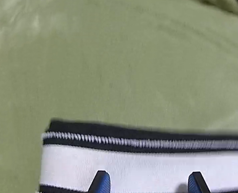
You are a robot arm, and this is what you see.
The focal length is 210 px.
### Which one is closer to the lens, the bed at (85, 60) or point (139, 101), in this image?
point (139, 101)

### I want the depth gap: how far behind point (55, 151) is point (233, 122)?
around 8.7 cm

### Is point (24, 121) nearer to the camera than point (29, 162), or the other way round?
point (29, 162)

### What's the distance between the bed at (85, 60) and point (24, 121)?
around 11.6 cm

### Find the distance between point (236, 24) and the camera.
around 46.0 cm

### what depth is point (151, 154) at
around 13.0 cm

